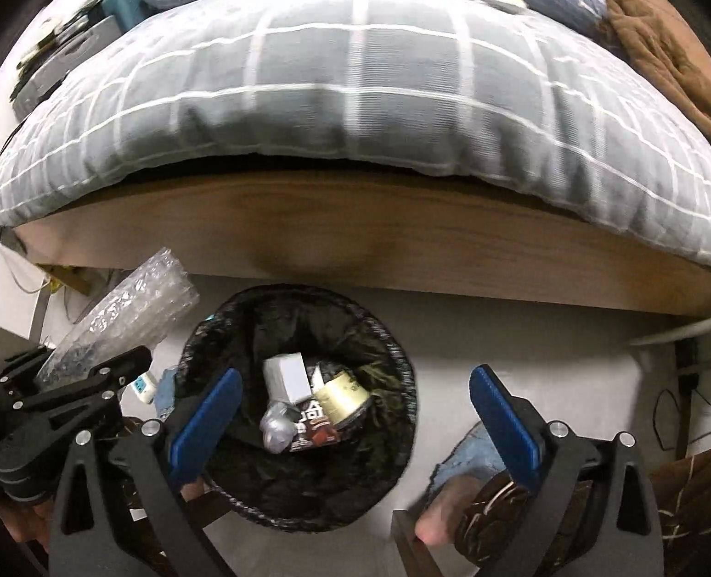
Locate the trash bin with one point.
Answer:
[301,405]

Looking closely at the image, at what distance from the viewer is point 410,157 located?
0.123m

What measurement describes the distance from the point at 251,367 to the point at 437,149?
0.390 m

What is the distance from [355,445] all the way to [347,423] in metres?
0.060

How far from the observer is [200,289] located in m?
0.604

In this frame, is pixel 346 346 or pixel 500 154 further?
pixel 346 346

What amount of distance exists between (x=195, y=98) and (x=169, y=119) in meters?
0.019

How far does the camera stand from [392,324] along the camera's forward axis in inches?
21.86

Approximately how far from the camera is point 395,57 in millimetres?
93

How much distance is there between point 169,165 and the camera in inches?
6.92

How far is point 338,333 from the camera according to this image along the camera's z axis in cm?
36.4

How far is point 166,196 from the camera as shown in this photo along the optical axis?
18.6 centimetres

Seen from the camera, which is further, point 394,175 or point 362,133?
point 394,175

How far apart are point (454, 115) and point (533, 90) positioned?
5.1 cm

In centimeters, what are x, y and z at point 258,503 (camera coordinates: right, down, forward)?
(-11.1, 24.4, 23.9)

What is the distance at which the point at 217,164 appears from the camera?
17.4 cm

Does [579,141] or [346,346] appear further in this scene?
[346,346]

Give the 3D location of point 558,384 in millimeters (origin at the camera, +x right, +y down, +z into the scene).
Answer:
(454, 214, 486)
